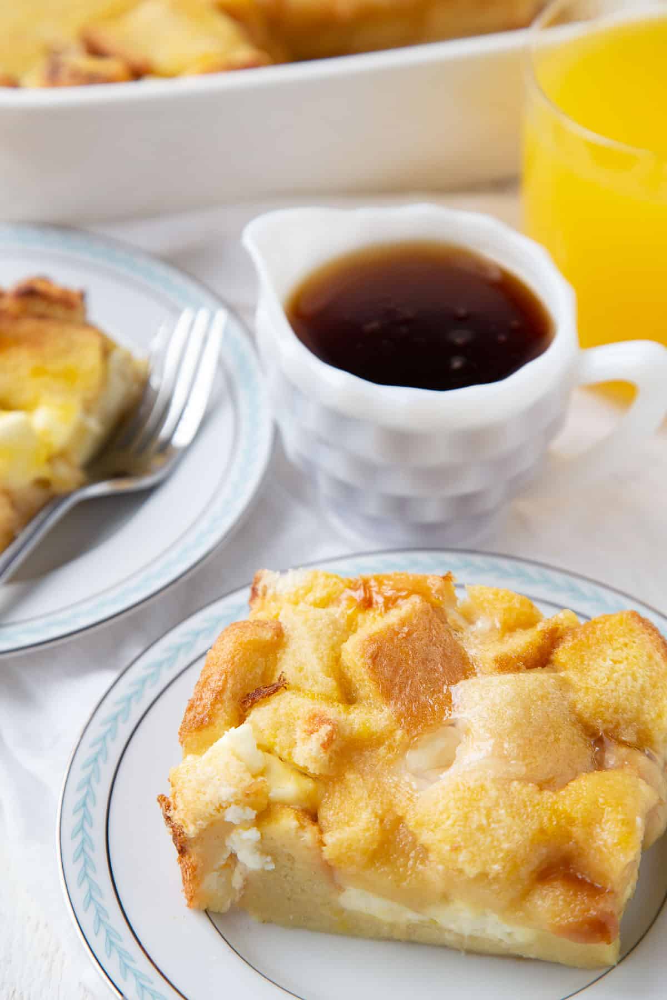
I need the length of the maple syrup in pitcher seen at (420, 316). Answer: Probably 6.0 cm.
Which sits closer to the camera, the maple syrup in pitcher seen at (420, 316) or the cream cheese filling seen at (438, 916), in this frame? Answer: The cream cheese filling is in front.
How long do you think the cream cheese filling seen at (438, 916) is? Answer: Approximately 3.7 cm.
